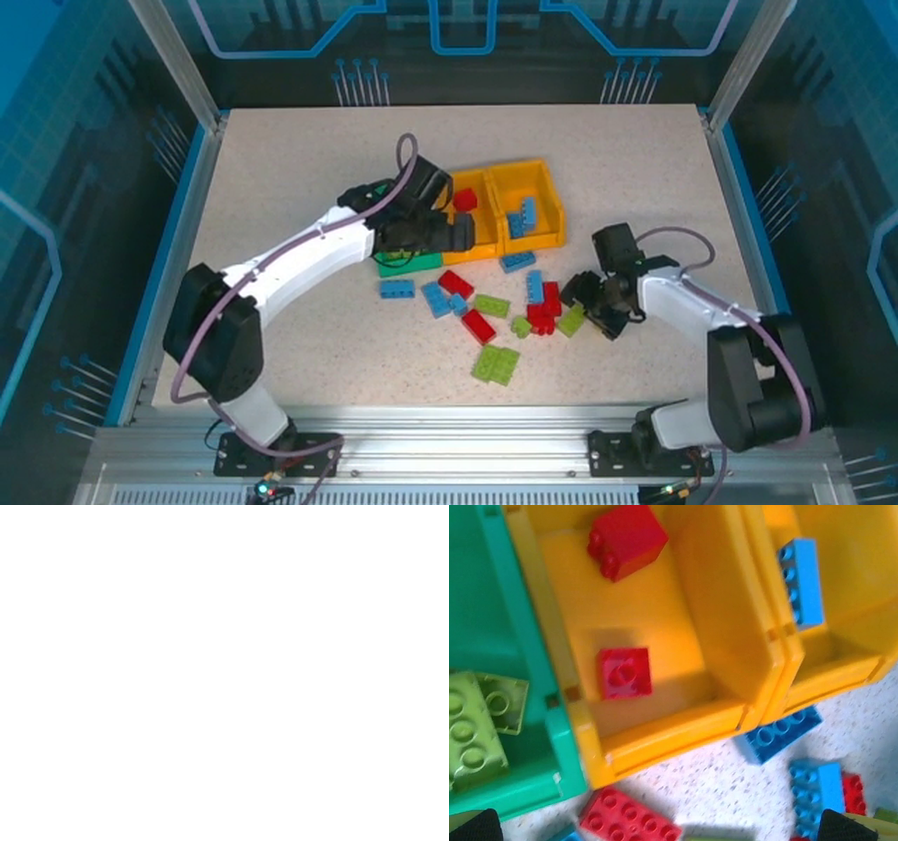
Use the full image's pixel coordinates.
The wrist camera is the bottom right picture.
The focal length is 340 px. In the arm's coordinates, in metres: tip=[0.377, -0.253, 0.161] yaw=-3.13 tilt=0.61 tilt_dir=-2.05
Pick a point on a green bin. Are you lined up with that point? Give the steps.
Green bin: pixel (458, 605)
Spot straight below the gripper: (604, 776)
Gap right in the image: about -0.088 m
Gap up in the image: about 0.105 m
Image right, in the arm's axes = (cos(yaw), sin(yaw)) = (cos(-3.13), sin(-3.13)) = (-1.000, -0.012)
Image up, in the arm's axes = (-sin(yaw), cos(yaw)) = (0.012, -1.000)
Move = gap right * image right + gap up * image up = -0.088 * (-1.000, -0.012) + 0.105 * (0.012, -1.000) = (0.089, -0.104) m
Goal = tip + move = (0.377, -0.253) + (0.089, -0.104) = (0.466, -0.357) m
Distance to move = sqrt(0.089^2 + (-0.104)^2) = 0.137 m
Lined up (within 0.02 m)? 0.137 >= 0.02, so no
